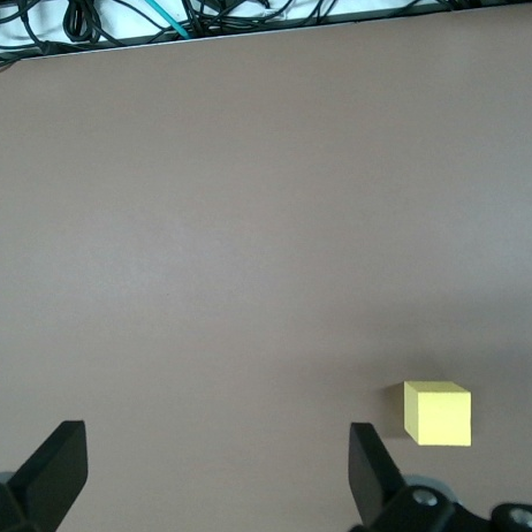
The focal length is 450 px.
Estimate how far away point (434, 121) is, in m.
0.58
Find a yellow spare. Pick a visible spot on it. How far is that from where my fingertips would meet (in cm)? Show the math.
Where the fingertips would meet: at (217, 448), depth ≈ 16.4 cm
Yellow spare: at (437, 415), depth ≈ 52.1 cm
Ahead = object depth - fingertip depth = 52.1 - 16.4 = 35.7 cm
Right of the fingertips ≈ 23.5 cm
Down from the fingertips ≈ 9.6 cm
Straight-line distance = sqrt(ahead^2 + right^2 + down^2) = sqrt(35.7^2 + 23.5^2 + 9.6^2) = 43.8 cm
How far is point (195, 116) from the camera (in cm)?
61.0
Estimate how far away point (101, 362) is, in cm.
61.9
